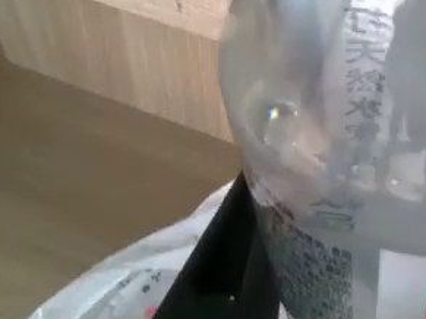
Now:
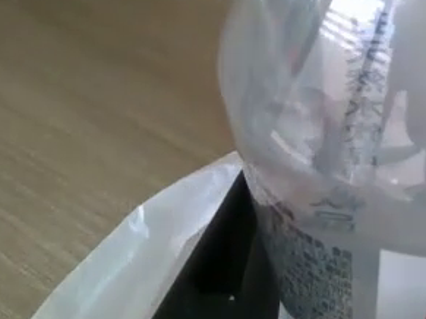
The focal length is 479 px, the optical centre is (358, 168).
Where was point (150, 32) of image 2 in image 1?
[18, 157]
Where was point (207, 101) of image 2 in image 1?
[73, 214]
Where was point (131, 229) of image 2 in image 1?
out of view
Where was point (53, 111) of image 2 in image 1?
out of view
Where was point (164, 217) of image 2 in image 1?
[56, 314]
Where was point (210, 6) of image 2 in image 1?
[70, 130]
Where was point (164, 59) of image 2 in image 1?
[34, 180]
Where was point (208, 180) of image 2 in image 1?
[84, 287]
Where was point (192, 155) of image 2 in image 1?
[65, 259]
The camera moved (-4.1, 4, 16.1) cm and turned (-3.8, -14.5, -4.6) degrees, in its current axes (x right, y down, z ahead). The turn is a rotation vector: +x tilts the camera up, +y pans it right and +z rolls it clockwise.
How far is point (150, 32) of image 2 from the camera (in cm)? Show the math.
Same point in image 1: (18, 157)
Lens distortion: small
Corrected for the turn = (18, 157) rotated by (3.8, 14.5, 4.6) degrees = (177, 109)
Disparity in y = 109 − 32 = 77 px
Pixels from centre = 109 − 168 = -59 px
Depth = (focal length × move down − pixels from centre × move ahead) ÷ disparity = (479 × 4 − (-59) × 16.1) ÷ 77 = (1916 − (-949.9)) ÷ 77 = 2865.9 ÷ 77 = 37.2 cm
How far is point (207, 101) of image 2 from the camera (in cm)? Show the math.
Same point in image 1: (73, 214)
Lens distortion: small
Corrected for the turn = (73, 214) rotated by (3.8, 14.5, 4.6) degrees = (218, 163)
Disparity in y = 163 − 101 = 62 px
Pixels from centre = 163 − 168 = -5 px
Depth = (focal length × move down − pixels from centre × move ahead) ÷ disparity = (479 × 4 − (-5) × 16.1) ÷ 62 = (1916 − (-80.5)) ÷ 62 = 1996.5 ÷ 62 = 32.2 cm
